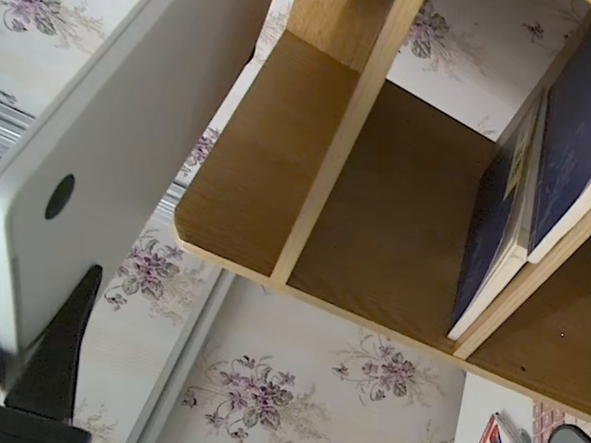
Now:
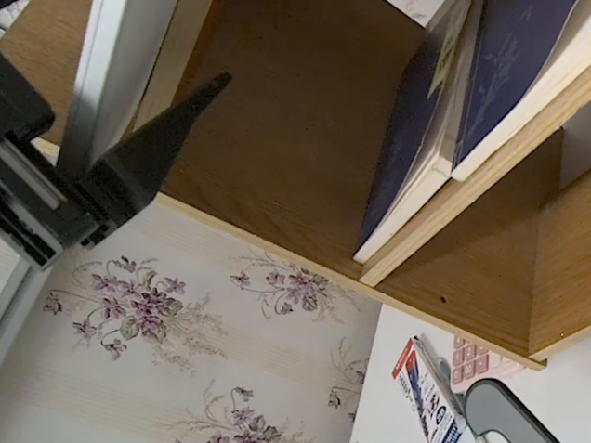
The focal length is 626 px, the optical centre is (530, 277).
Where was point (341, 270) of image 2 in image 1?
[438, 347]
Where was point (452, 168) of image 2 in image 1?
[527, 254]
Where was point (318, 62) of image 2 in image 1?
[411, 179]
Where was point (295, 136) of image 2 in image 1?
[397, 239]
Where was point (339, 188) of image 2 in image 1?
[433, 279]
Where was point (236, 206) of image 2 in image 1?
[354, 298]
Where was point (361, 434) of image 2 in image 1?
out of view
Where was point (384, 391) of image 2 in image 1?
out of view
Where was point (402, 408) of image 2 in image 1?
out of view
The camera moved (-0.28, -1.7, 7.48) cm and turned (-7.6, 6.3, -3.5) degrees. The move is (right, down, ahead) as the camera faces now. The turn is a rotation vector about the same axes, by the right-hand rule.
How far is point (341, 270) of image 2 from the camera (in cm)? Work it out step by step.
In image 1: (438, 347)
Lens distortion: small
Without the rotation = (438, 347) rotated by (7.6, -6.3, 3.5) degrees = (365, 256)
Shift in x = 365 - 341 = 24 px
Pixels from centre = 365 - 530 = -165 px
Depth = (focal length * move right - pixels from centre * move ahead) / shift = (626 * (-0.28) - (-165) * 7.48) / 24 = (-175.28 - (-1234.2)) / 24 = 1058.92 / 24 = 44.1 cm
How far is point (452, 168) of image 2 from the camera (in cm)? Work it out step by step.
In image 1: (527, 254)
Lens distortion: small, but non-square pixels can throw off triangulation
Depth ≈ 34.8 cm
